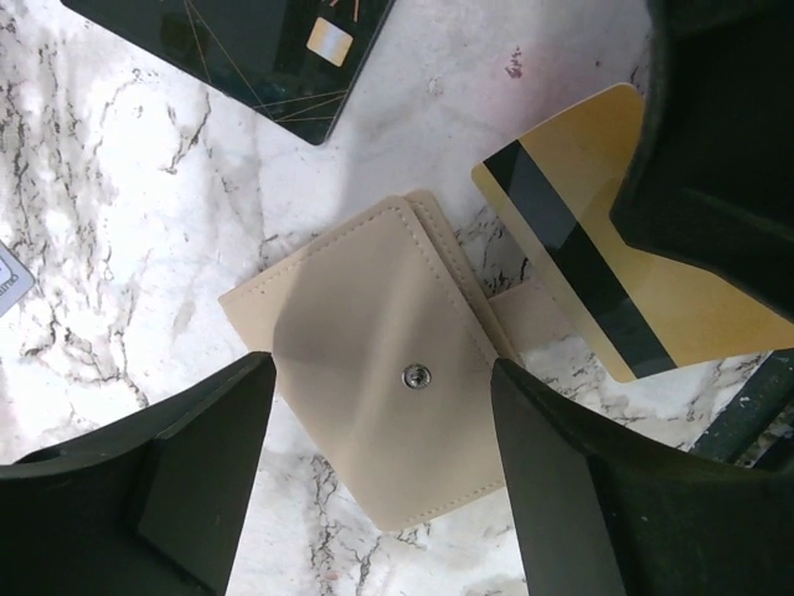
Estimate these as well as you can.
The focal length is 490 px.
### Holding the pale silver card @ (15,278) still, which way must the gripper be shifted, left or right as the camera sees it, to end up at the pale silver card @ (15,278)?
left

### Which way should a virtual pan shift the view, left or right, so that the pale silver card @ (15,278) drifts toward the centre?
left

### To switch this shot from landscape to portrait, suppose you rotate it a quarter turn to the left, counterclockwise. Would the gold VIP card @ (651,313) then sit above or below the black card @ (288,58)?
above

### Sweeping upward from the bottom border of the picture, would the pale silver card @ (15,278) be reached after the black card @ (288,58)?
no

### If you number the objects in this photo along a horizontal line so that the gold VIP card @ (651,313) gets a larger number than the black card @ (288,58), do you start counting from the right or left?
left

